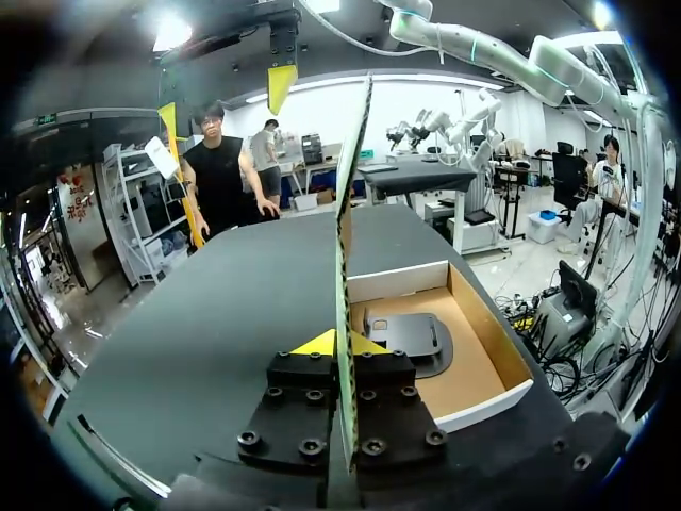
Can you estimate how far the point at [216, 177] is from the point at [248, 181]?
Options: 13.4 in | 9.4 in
9.4 in
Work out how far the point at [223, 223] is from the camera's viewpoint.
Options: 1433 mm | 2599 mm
1433 mm
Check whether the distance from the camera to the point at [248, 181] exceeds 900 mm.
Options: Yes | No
Yes
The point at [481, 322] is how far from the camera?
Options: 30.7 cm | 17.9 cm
17.9 cm
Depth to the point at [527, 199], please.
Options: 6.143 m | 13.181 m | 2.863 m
2.863 m
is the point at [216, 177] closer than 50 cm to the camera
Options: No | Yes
No
